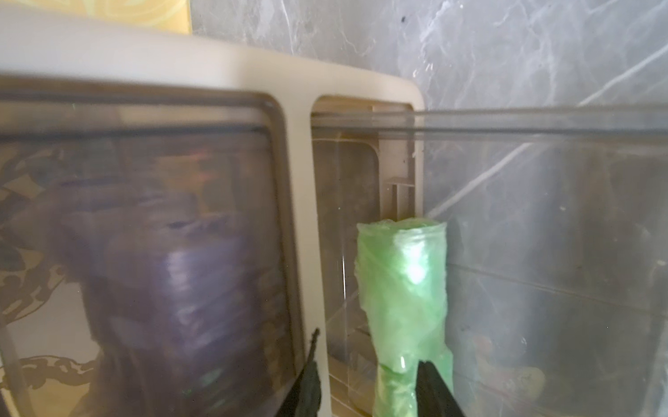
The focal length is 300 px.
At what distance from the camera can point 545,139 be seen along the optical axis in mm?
111

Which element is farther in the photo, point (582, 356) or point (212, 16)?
point (212, 16)

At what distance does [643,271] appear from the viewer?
0.098 m

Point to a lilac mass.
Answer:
(191, 284)

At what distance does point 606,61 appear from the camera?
0.094 meters

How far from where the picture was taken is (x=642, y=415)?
4.21 inches

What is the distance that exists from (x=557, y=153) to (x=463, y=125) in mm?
39

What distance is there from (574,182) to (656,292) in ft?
0.151

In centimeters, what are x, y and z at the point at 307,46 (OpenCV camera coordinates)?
(-1.5, -9.3, 18.5)

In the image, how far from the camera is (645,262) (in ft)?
0.320

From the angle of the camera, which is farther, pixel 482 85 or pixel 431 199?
pixel 431 199

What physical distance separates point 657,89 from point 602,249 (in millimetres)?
55

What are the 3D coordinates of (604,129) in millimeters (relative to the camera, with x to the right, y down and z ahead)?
(97, -27, 98)

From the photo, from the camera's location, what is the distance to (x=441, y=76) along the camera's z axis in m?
0.133

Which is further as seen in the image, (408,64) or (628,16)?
(408,64)

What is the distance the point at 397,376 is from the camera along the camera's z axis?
0.116 metres

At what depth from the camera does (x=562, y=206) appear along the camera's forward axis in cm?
11.1

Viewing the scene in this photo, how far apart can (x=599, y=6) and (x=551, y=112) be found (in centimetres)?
3.4
